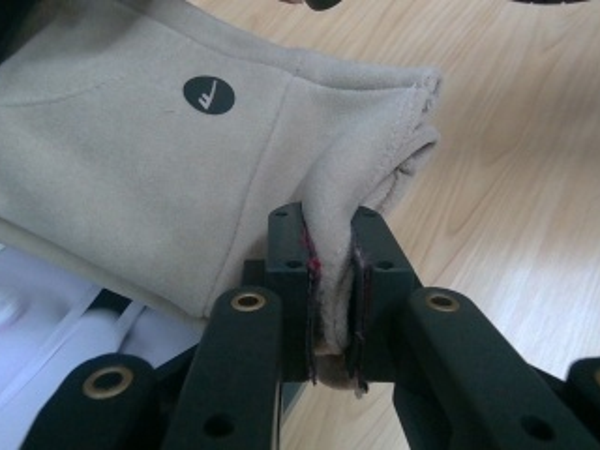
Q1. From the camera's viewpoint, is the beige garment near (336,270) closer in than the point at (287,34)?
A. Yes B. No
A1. A.

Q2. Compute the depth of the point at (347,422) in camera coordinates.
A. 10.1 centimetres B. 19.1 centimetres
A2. B.

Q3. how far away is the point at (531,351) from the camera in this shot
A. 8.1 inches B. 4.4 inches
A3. A.

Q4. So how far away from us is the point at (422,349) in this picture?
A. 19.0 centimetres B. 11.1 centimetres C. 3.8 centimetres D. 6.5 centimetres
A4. D.

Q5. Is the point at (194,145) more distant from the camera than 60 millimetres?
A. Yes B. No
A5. A.

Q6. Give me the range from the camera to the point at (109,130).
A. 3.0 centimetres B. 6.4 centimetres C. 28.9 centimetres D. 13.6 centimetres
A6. D.

